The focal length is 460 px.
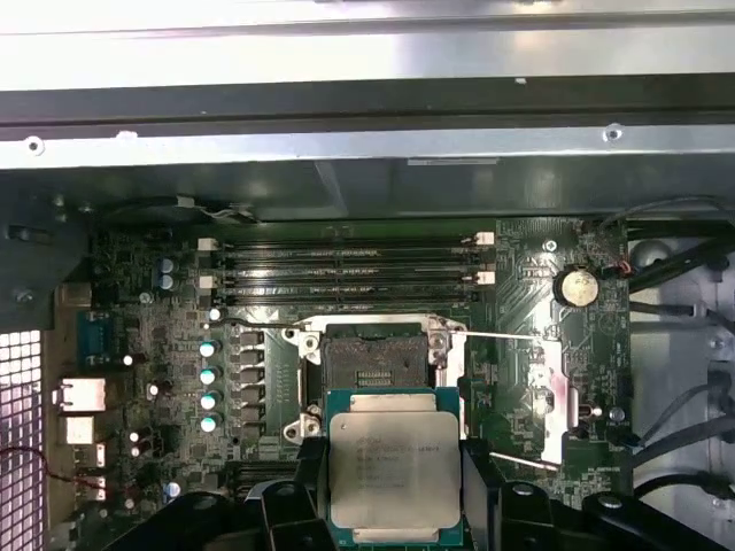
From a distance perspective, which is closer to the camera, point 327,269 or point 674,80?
point 674,80

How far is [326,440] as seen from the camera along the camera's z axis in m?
0.153

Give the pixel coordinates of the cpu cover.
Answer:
[550,401]

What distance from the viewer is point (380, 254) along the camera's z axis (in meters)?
0.254

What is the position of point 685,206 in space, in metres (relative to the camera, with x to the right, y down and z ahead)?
(0.168, -0.039, 0.236)

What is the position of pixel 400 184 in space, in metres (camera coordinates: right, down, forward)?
(0.014, -0.038, 0.178)

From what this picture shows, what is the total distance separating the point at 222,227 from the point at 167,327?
0.065m

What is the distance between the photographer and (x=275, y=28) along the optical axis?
0.915ft

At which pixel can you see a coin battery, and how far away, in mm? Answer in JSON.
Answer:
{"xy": [575, 286], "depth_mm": 248}

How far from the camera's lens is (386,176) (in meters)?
0.164

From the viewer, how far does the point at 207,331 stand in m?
0.257

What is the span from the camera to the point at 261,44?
0.279 meters

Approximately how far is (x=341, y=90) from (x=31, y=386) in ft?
0.693

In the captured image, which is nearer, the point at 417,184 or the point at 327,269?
the point at 417,184

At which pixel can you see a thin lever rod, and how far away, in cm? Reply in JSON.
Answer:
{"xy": [507, 336], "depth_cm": 25.3}

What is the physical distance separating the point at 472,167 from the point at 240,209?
13.6cm

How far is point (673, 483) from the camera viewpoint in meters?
0.253

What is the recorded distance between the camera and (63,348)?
0.236 m

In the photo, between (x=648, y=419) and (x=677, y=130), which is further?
(x=648, y=419)

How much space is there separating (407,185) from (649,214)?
161 millimetres
